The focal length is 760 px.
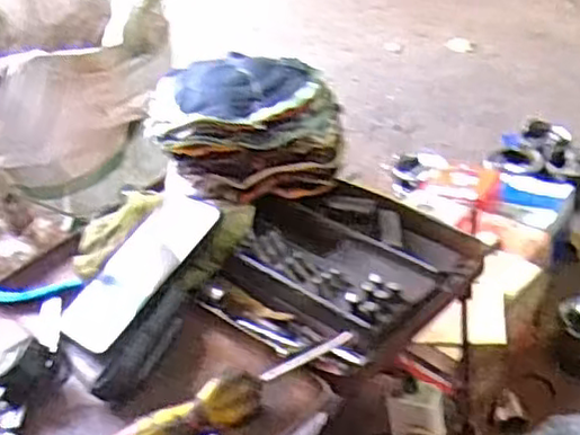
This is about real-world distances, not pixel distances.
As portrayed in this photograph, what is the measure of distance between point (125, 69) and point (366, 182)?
0.657 metres

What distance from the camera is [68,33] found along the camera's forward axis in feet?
3.940

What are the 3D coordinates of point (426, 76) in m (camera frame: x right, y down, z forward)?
(0.327, -0.340, 1.828)

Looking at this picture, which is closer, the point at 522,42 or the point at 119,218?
the point at 119,218

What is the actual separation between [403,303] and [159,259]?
347 mm

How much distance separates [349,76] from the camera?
1.864 meters

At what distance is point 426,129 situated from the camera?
1.630 meters

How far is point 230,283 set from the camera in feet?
2.239

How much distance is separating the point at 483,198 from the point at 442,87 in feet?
2.230

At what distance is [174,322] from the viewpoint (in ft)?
2.097

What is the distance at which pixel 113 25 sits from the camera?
0.978 meters

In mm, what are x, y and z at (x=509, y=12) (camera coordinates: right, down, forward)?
(602, -561, 2089)

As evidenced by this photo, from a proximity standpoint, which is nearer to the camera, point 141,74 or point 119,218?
point 119,218

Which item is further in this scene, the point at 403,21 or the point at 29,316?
the point at 403,21

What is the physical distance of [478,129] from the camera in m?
1.614

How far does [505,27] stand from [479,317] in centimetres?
134.0

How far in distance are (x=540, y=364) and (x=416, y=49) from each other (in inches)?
44.84

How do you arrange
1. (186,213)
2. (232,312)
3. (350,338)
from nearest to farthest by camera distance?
(350,338)
(232,312)
(186,213)

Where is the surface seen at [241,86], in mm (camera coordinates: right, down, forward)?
(-46, -125, 724)

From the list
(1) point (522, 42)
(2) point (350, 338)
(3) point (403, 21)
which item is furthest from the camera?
(3) point (403, 21)

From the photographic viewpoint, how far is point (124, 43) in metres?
0.948

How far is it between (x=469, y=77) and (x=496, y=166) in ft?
1.668

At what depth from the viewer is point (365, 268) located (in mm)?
649
